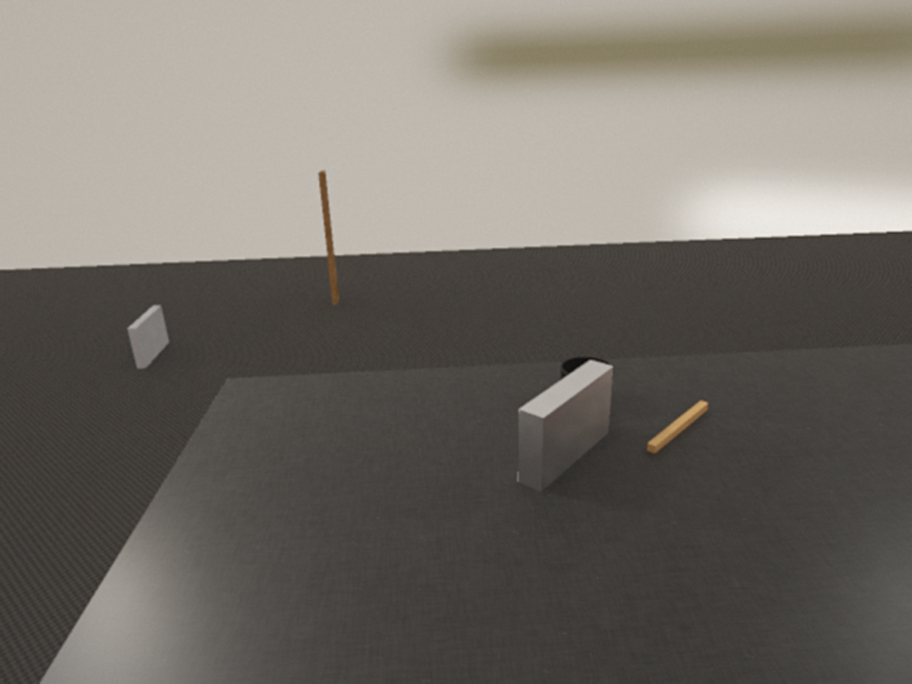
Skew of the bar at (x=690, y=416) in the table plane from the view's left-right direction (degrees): 46
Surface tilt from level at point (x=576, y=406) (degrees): 90
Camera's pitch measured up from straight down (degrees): 67
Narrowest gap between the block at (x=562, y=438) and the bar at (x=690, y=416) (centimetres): 5.4
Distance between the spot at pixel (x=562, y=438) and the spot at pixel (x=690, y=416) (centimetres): 20.7
